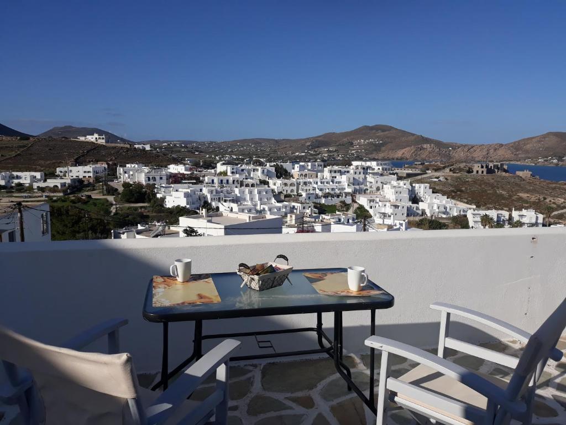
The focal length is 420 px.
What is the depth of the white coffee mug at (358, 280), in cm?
167.7
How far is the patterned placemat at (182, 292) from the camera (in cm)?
164.7
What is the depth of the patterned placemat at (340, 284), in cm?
176.1
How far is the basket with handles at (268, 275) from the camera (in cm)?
169.2
